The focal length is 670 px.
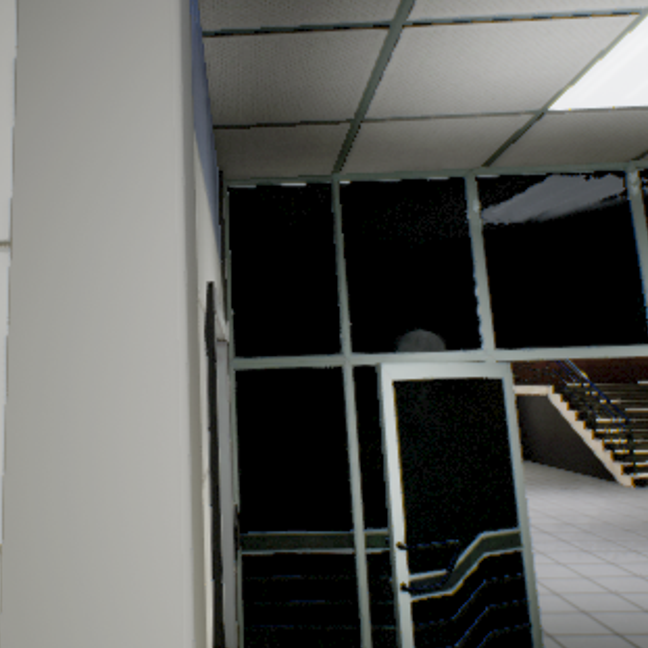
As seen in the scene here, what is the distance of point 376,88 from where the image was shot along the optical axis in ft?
10.8

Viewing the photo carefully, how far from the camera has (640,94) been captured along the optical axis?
369cm

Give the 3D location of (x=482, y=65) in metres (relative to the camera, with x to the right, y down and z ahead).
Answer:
(0.71, -1.21, 3.16)

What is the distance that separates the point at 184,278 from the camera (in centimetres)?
109

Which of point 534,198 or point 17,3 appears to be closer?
point 17,3

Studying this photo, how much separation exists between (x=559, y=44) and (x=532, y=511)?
8.77 metres

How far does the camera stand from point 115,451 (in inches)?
41.0

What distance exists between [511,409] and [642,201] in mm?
1692

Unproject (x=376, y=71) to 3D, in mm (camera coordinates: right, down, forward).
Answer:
(230, -1201, 3133)

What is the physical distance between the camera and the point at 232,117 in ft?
11.4

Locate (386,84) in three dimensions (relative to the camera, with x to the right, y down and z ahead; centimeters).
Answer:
(29, -118, 325)

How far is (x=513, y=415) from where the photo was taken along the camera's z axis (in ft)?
15.1

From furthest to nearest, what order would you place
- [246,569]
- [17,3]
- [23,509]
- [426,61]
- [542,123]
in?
1. [246,569]
2. [542,123]
3. [426,61]
4. [17,3]
5. [23,509]

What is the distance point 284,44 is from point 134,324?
6.82 feet

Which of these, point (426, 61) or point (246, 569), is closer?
point (426, 61)

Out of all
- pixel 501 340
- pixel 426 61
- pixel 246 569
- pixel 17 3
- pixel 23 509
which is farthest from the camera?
pixel 501 340

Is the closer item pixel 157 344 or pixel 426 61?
pixel 157 344

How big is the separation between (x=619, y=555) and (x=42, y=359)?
8198 millimetres

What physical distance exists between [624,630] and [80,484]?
5696 mm

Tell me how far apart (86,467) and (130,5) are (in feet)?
2.65

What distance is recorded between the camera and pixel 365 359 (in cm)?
451

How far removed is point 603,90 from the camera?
11.8 feet

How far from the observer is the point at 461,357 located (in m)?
4.58
